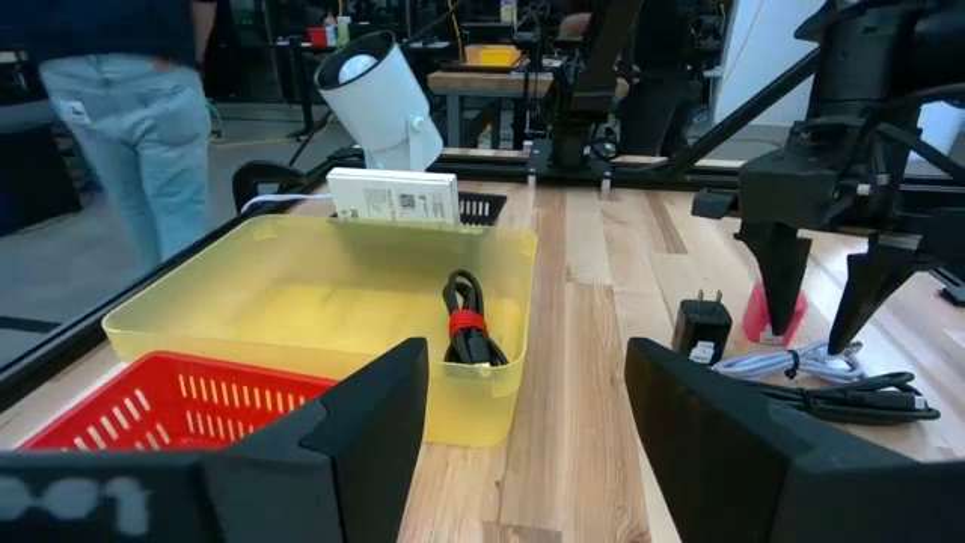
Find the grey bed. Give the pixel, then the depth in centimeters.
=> Not found.
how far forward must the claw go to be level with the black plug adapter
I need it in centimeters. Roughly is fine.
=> Roughly 22 cm.
